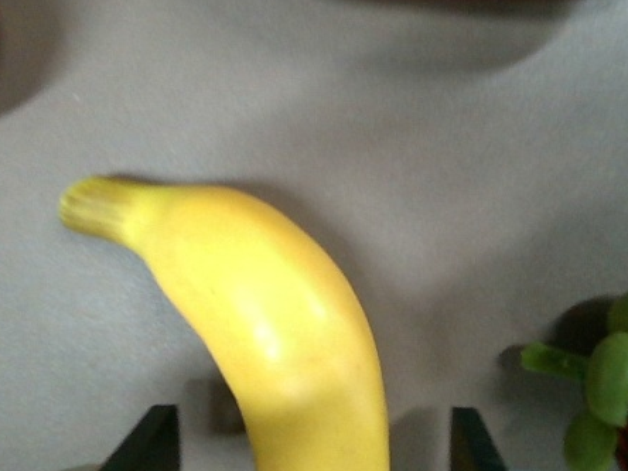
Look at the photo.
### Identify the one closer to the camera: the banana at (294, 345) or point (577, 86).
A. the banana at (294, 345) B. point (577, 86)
A

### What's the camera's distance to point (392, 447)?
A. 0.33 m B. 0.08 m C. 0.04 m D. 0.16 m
D

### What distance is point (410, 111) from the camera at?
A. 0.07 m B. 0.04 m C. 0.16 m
C

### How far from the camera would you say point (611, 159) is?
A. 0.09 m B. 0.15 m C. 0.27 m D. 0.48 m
B

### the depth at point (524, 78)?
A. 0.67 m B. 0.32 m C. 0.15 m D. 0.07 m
C

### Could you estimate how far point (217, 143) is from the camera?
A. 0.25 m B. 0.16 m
B

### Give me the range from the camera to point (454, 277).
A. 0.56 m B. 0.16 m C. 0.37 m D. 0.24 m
B

